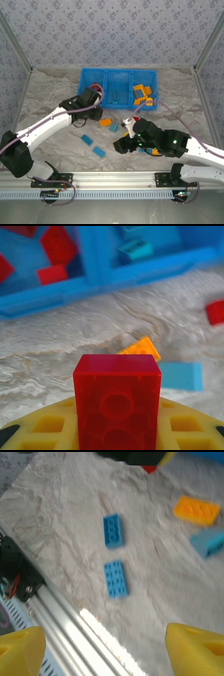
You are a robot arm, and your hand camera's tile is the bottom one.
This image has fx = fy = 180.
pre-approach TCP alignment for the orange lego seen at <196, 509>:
right by 15.3 centimetres; up by 2.6 centimetres
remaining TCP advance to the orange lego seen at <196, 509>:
23.4 centimetres
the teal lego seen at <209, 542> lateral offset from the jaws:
right by 14.4 centimetres
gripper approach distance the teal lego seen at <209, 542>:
16.6 centimetres
